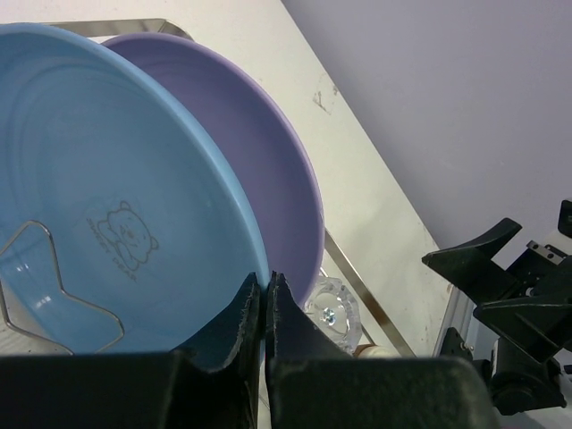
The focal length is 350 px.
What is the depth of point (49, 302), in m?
0.196
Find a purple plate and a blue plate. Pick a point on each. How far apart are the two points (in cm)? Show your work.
Purple plate: pixel (245, 122), depth ≈ 18.5 cm
Blue plate: pixel (108, 161), depth ≈ 15.9 cm
Gap in the image plane ≈ 6.4 cm
Depth gap = 18.5 − 15.9 = 2.6 cm
Total distance = √(gap in the image plane² + depth gap²) = √(6.4² + 2.6²) = 6.9 cm
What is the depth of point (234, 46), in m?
0.518
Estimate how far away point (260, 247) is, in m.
0.134
